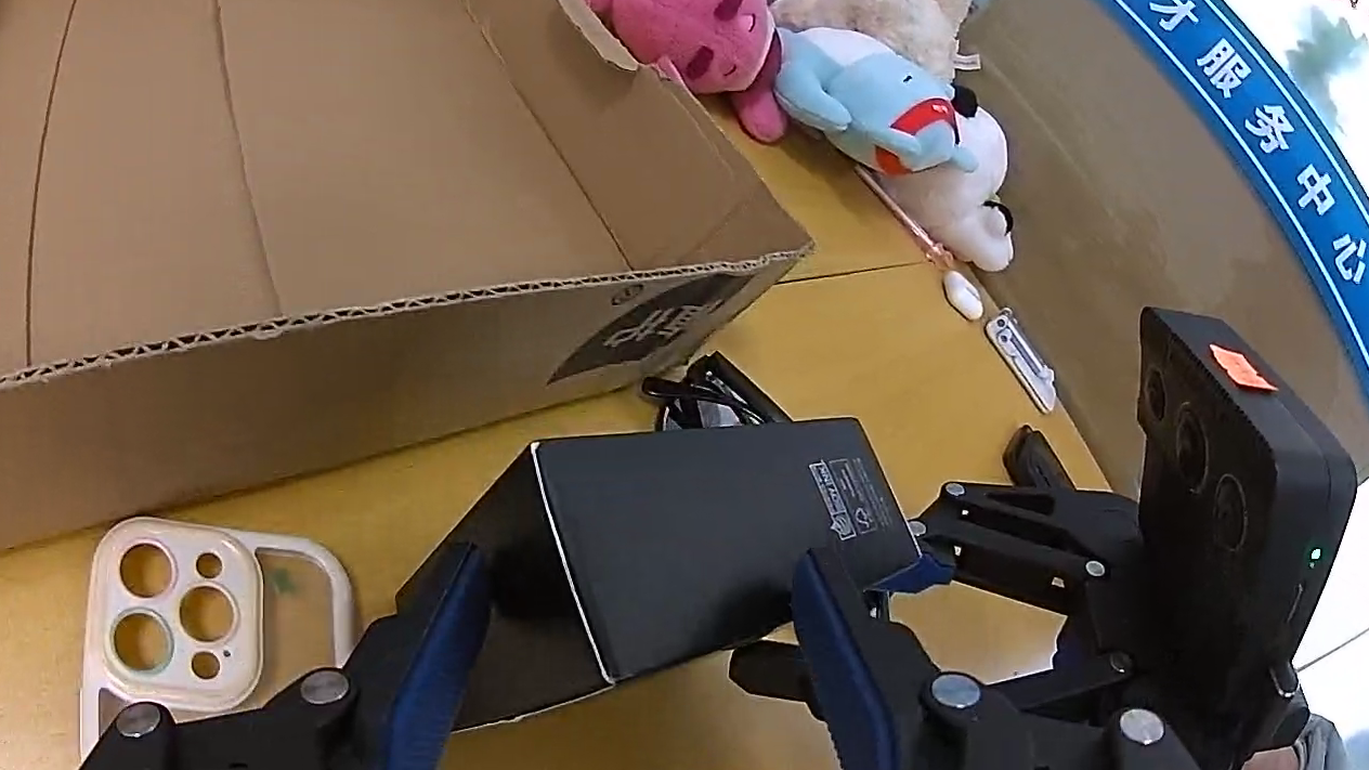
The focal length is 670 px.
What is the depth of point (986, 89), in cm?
60.3
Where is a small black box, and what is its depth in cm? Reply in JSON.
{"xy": [635, 551], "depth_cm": 10.7}
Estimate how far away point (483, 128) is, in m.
0.31
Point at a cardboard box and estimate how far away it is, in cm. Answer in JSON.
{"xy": [256, 166], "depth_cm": 21.9}
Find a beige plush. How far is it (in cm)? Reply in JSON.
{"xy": [911, 4], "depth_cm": 49.1}
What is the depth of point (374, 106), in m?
0.28
